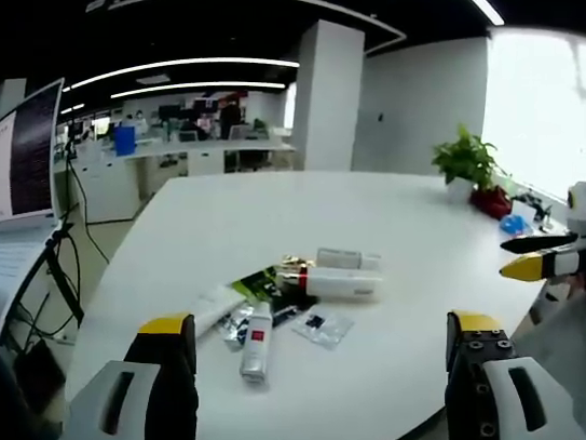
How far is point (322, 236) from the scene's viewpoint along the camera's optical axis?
547 millimetres

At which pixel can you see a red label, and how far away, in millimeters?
(257, 336), 240 millimeters

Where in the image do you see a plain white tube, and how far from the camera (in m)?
(212, 306), 0.289 m

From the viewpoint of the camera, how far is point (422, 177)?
142.3 centimetres

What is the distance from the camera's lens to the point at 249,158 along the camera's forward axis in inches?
128.57

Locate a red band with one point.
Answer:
[302,279]

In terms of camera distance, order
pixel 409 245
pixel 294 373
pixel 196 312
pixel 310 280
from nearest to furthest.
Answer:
pixel 294 373 < pixel 196 312 < pixel 310 280 < pixel 409 245

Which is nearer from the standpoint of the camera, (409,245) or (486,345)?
(486,345)

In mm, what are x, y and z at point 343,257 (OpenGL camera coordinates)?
(94, -71, -415)

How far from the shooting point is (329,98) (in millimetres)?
2567

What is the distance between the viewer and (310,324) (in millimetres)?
294

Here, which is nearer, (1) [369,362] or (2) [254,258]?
(1) [369,362]

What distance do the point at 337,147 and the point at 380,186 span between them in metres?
2.018

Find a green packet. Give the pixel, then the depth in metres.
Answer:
[264, 282], 0.372 metres

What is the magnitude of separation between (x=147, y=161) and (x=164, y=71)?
10.943 ft

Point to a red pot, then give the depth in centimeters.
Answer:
[492,202], 75.3 centimeters

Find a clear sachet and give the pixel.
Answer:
(322,328)

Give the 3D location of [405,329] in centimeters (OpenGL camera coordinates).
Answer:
(16.1, -16.1, -27.9)

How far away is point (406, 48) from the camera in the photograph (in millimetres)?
2269

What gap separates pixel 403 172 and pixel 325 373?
9.955 feet

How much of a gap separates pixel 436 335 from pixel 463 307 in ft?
0.333

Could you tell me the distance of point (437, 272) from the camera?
0.404 metres

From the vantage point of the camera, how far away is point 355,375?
217 mm
